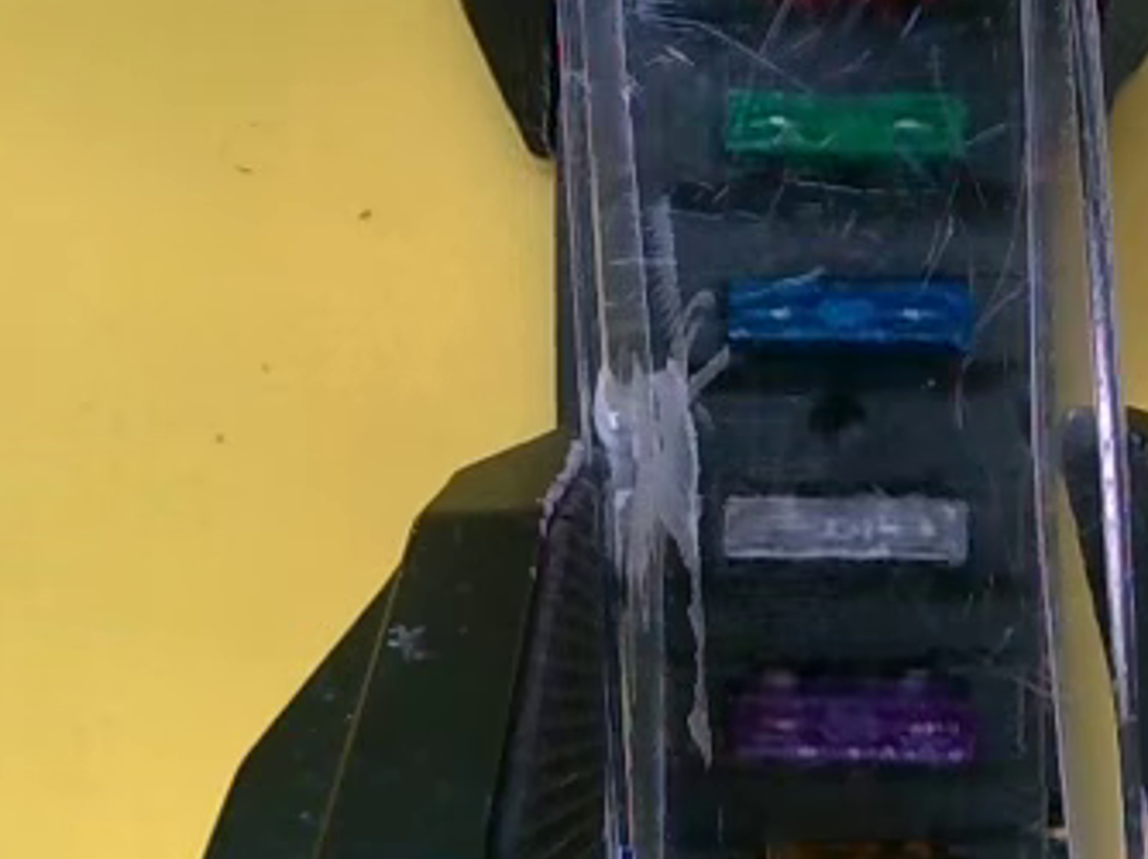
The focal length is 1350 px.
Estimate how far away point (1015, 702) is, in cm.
9.7
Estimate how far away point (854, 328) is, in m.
0.095
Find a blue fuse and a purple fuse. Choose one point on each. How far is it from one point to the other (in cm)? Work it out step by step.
Blue fuse: at (854, 314), depth ≈ 9.6 cm
Purple fuse: at (909, 723), depth ≈ 9.8 cm
Difference across the image ≈ 3.0 cm
Depth difference = 9.8 − 9.6 = 0.2 cm
Distance = √(difference across the image² + depth difference²) = √(3.0² + 0.2²) = 3.0 cm
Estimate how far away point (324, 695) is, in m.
0.067
